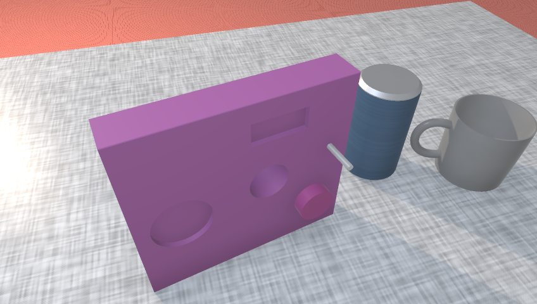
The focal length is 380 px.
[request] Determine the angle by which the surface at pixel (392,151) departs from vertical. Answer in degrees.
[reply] 0
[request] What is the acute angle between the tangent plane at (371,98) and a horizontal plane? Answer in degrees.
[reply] 89
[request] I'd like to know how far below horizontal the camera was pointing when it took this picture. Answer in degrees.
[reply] 43
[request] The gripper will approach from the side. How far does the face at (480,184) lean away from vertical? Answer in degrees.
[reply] 3
